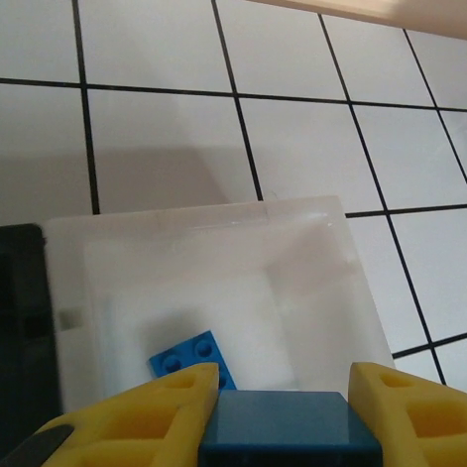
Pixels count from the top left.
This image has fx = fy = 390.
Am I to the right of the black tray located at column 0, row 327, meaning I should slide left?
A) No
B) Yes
B
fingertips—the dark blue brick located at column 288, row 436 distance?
24 millimeters
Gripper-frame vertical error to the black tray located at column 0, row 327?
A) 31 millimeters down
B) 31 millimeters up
A
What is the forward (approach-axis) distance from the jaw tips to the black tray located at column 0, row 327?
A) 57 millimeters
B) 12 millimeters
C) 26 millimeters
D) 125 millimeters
A
